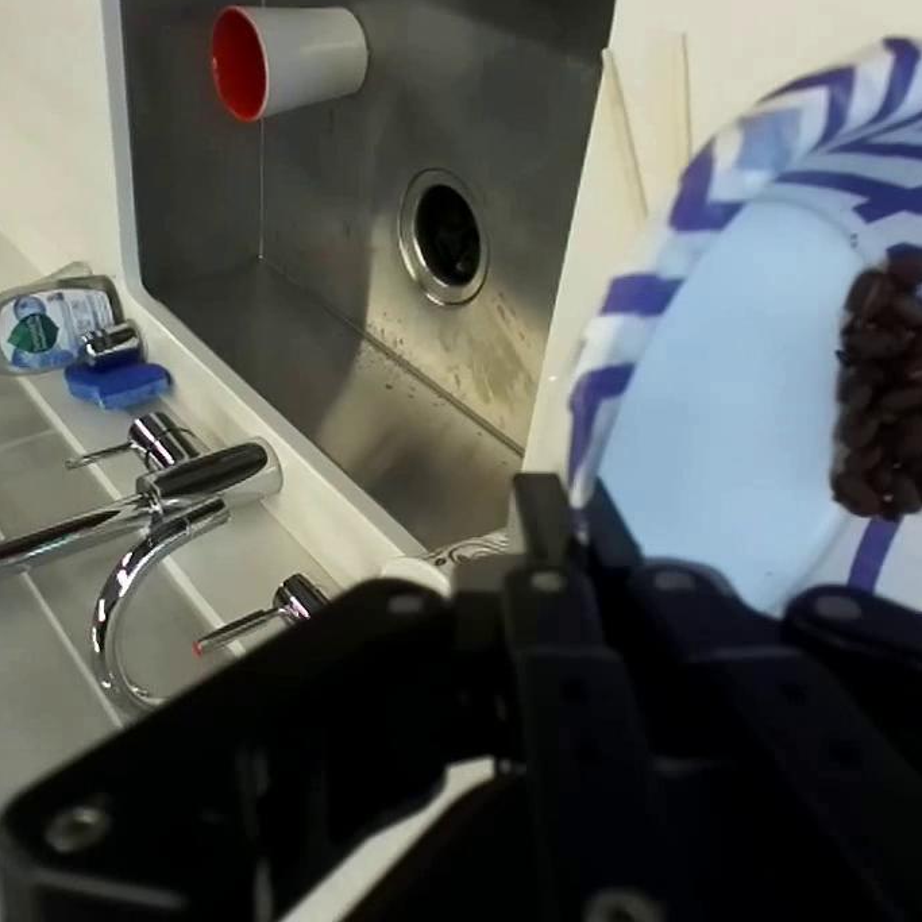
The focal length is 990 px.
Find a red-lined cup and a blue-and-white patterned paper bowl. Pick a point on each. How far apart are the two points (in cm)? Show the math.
Red-lined cup: at (289, 56), depth: about 81.8 cm
Blue-and-white patterned paper bowl: at (901, 150), depth: about 16.6 cm
Gap across the image: about 31.1 cm
Depth gap = 81.8 - 16.6 = 65.2 cm
Total distance = sqrt(gap across the image^2 + depth gap^2) = sqrt(31.1^2 + 65.2^2) = 72.2 cm
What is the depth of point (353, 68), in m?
0.86
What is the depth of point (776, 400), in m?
0.20
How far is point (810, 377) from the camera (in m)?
0.20
